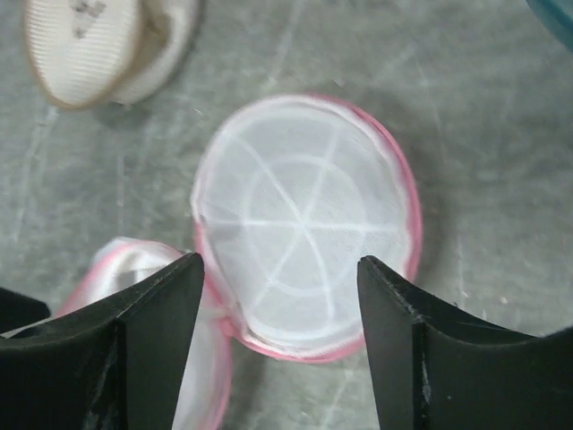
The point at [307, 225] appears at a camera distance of 246 mm.
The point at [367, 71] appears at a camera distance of 227 mm.
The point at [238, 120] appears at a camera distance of 237 mm.
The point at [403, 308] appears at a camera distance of 88 mm.
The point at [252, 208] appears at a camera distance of 266 mm.
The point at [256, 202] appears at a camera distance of 263 mm.
